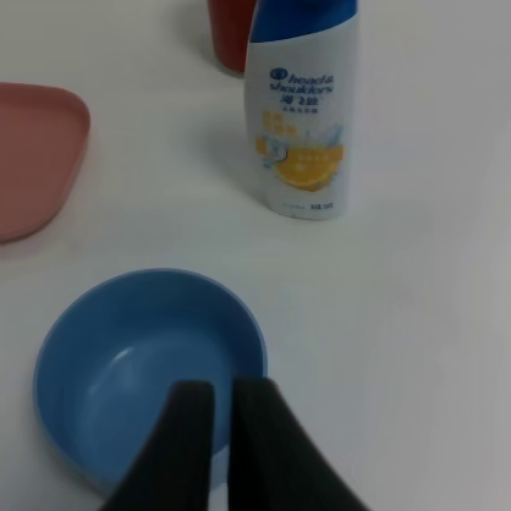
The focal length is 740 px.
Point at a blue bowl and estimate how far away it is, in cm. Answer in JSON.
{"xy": [147, 330], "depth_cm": 41.2}
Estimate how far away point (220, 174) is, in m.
0.498
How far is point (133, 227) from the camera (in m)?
0.478
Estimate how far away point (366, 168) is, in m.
0.489
